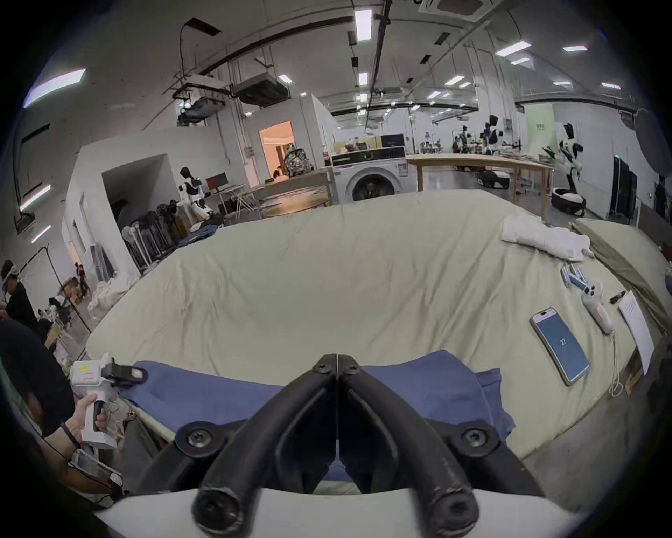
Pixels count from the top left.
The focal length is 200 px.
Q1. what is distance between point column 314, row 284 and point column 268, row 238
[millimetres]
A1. About 453 millimeters.

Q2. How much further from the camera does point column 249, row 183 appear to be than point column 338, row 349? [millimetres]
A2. About 5220 millimeters.

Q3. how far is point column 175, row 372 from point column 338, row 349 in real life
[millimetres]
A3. About 351 millimeters.

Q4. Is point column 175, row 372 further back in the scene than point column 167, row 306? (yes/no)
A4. No.

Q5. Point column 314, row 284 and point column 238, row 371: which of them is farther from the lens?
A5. Point column 314, row 284.

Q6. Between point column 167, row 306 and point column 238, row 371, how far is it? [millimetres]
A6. About 454 millimeters.

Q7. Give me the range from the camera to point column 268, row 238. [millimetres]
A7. About 819 millimeters.

